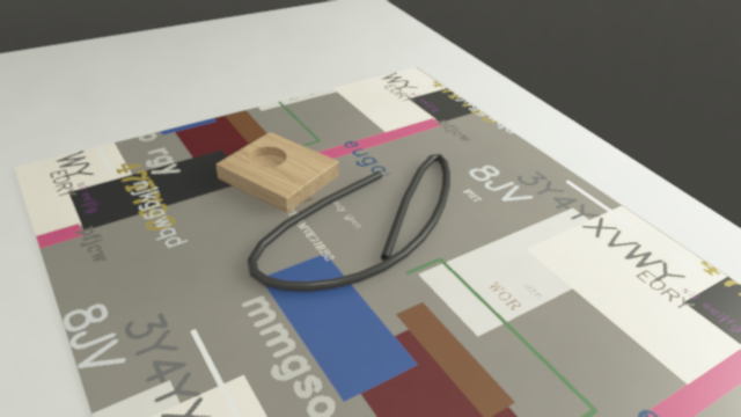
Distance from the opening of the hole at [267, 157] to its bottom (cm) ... 0.8
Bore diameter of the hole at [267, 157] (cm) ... 3.1
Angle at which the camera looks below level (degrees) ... 38
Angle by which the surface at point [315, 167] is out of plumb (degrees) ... 89
